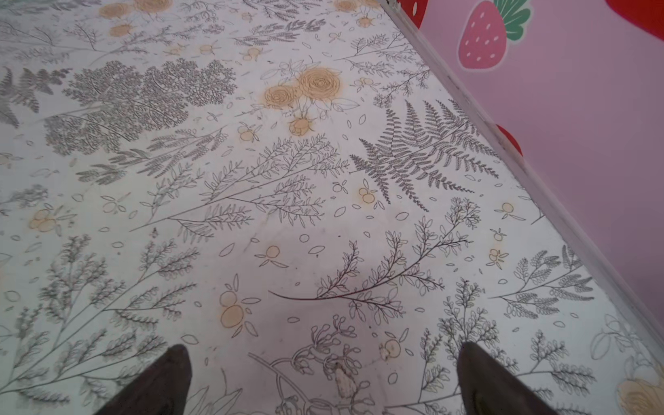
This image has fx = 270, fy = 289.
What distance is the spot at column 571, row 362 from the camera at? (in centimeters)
Approximately 17.6cm
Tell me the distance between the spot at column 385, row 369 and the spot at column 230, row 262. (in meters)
Approximately 0.117m
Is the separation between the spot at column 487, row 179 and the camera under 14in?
Yes
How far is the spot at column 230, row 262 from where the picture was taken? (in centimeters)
Approximately 18.5cm
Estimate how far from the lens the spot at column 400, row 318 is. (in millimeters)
Approximately 176mm
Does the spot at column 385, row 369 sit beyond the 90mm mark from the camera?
Yes
